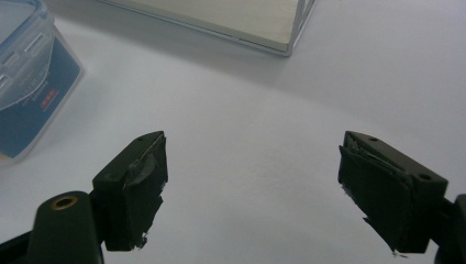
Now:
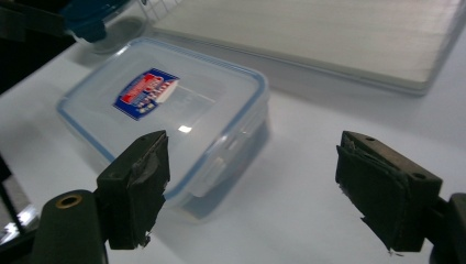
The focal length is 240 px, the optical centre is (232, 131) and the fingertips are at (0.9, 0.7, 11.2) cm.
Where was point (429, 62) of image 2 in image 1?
[291, 26]
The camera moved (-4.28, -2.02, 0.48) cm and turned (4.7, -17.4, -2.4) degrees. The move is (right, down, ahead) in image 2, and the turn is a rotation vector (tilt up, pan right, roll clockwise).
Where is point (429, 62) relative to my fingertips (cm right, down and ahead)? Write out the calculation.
Match in image 1: (291, 26)
Lens distortion: small
With the camera's turn undone = (291, 26) rotated by (-4.7, 17.4, 2.4) degrees = (378, 41)
Parallax in x = 378 - 429 = -51 px
Pixels from centre = 378 - 232 = 146 px
Depth = (focal length * move right - pixels from centre * move ahead) / parallax = (240 * (-4.28) - 146 * 0.48) / (-51) = (-1027.2 - 70.08) / (-51) = -1097.28 / (-51) = 21.5 cm
Right of the camera ≈ 17.8 cm
Down from the camera ≈ -6.3 cm
From the fingertips = (right, down, depth) - fingertips = (17.8, -6.3, 21.5) - (0.9, 0.7, 11.2) = (16.9, -7.0, 10.3) cm
Would closing now pinch that exact spot? no
